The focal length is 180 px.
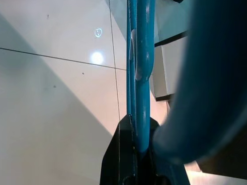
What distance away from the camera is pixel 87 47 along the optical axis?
0.858m

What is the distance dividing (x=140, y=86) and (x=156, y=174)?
32 mm

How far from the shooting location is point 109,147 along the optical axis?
0.074 meters

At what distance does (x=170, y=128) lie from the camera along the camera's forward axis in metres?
0.073

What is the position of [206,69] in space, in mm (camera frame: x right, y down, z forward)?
(28, -8, 63)

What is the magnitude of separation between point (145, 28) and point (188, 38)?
1.6 cm

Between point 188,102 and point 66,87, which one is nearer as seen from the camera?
point 188,102

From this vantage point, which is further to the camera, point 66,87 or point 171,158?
point 66,87

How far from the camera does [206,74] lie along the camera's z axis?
0.064 meters

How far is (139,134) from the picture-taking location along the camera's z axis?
74mm

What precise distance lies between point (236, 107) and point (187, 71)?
21 mm

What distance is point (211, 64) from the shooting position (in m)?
0.062

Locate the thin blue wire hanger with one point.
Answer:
(139, 58)

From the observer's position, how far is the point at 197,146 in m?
0.070

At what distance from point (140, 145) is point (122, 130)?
0.033ft

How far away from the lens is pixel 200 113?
6.8cm

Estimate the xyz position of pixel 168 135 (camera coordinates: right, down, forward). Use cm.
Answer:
(1.8, 1.7, 7.3)

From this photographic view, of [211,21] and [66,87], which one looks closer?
[211,21]
